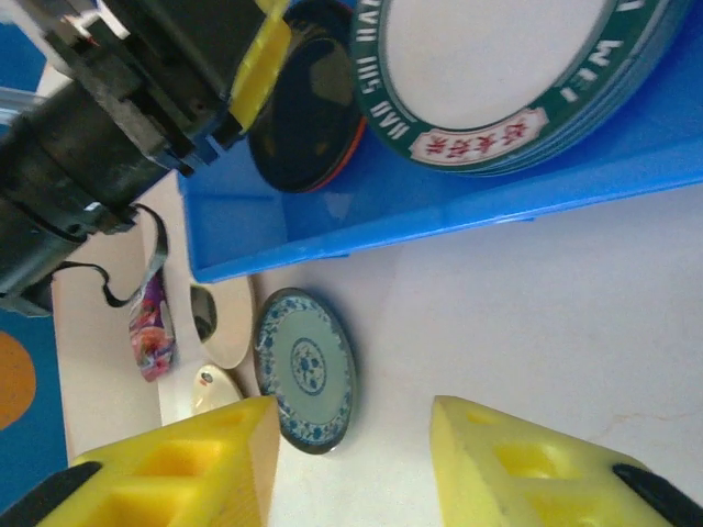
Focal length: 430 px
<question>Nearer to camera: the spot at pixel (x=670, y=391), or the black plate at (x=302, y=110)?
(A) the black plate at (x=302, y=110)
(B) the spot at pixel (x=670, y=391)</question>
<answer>(B)</answer>
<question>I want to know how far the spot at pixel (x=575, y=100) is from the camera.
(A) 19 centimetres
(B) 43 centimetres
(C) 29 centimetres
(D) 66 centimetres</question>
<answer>(A)</answer>
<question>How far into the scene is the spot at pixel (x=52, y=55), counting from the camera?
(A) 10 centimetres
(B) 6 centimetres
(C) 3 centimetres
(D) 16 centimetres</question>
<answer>(D)</answer>
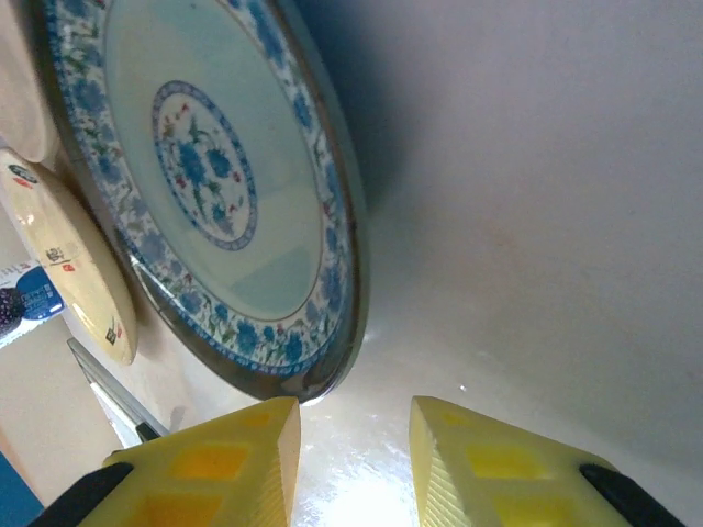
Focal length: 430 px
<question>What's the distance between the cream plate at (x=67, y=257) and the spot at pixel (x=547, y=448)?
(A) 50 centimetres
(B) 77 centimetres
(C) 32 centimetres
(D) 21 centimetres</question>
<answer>(C)</answer>
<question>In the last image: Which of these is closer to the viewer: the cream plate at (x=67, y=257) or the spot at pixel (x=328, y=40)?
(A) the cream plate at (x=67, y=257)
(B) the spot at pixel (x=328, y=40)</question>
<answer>(B)</answer>
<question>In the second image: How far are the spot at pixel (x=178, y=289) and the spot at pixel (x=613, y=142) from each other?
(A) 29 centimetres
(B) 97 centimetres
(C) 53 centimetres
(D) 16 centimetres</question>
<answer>(D)</answer>
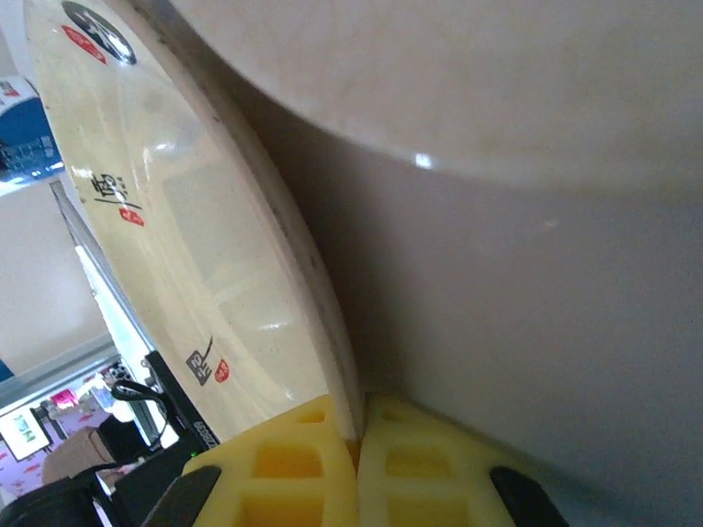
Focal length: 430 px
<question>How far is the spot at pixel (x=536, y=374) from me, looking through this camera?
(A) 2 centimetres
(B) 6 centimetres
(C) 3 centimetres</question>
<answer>(B)</answer>
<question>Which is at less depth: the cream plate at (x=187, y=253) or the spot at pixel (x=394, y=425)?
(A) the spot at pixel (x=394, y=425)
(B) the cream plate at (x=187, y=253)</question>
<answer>(A)</answer>
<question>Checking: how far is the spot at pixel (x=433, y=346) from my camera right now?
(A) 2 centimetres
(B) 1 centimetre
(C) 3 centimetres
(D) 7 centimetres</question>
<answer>(D)</answer>
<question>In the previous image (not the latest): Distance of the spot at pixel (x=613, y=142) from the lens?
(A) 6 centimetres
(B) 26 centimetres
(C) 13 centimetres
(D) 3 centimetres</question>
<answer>(A)</answer>
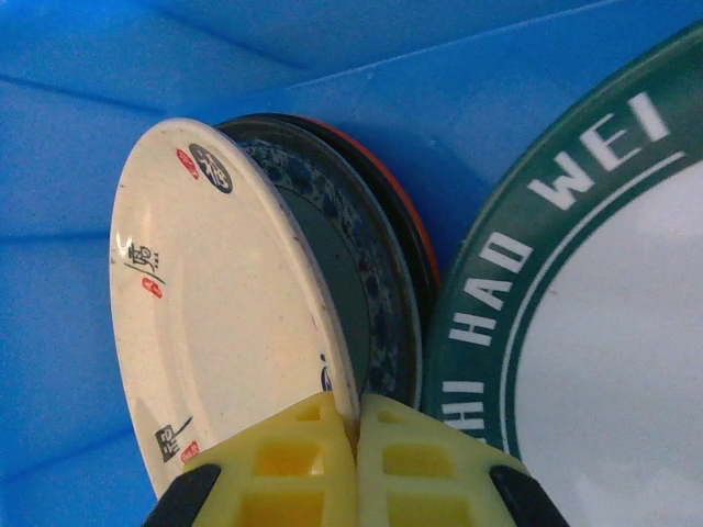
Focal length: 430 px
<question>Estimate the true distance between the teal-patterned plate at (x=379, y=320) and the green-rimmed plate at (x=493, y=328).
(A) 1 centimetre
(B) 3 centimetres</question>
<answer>(B)</answer>
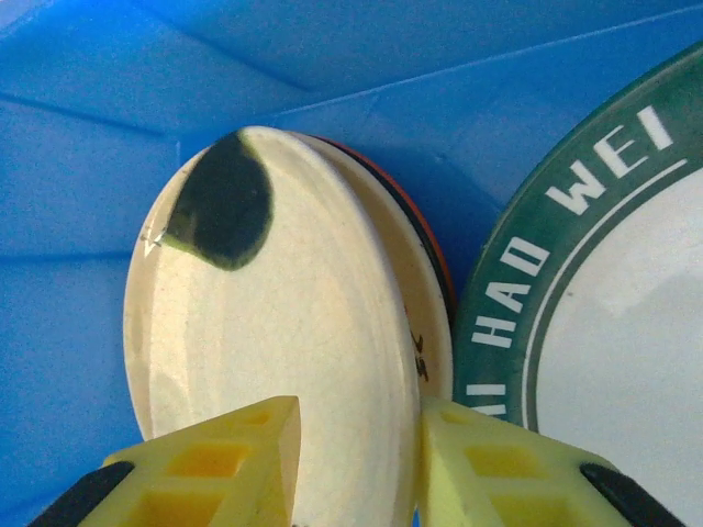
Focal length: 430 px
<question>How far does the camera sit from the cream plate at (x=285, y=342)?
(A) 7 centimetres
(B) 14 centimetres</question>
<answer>(B)</answer>
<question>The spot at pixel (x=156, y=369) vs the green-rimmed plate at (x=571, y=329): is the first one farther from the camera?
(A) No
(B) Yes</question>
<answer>(B)</answer>
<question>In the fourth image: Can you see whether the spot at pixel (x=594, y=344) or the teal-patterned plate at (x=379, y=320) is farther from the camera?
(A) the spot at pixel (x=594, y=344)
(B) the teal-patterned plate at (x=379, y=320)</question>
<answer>(B)</answer>
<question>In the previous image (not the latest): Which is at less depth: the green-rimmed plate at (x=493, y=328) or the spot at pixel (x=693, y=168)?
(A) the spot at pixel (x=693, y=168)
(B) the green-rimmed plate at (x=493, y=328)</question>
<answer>(A)</answer>
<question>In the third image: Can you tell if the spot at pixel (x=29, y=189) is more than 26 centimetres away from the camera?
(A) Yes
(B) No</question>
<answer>(A)</answer>
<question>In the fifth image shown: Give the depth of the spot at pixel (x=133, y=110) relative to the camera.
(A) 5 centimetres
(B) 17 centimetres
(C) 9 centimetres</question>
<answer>(B)</answer>
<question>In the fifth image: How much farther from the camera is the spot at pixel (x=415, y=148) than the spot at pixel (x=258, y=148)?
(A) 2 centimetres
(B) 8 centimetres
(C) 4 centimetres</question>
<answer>(A)</answer>
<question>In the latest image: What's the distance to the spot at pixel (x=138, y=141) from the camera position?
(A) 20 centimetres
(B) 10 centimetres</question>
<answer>(A)</answer>
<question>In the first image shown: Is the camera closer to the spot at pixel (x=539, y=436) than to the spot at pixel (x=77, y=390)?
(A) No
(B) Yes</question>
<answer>(B)</answer>
